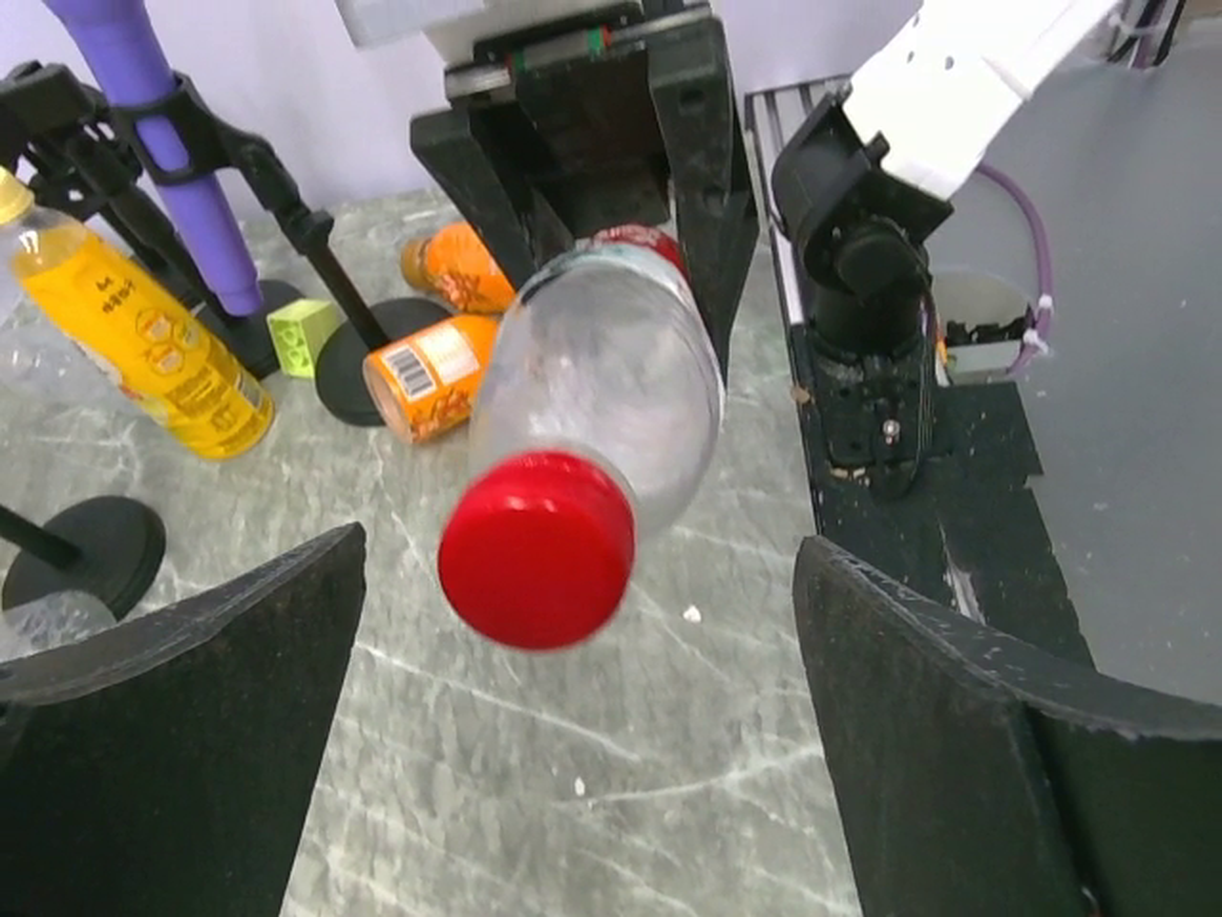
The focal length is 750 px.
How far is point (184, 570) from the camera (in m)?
0.50
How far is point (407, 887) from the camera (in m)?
0.36
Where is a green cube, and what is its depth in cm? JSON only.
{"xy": [298, 325], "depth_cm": 55.0}
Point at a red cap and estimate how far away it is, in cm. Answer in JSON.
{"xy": [537, 549], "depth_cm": 11.5}
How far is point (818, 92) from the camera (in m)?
0.64
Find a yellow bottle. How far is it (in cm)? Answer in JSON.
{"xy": [121, 316], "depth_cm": 43.7}
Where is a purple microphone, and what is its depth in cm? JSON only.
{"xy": [121, 71], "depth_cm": 35.5}
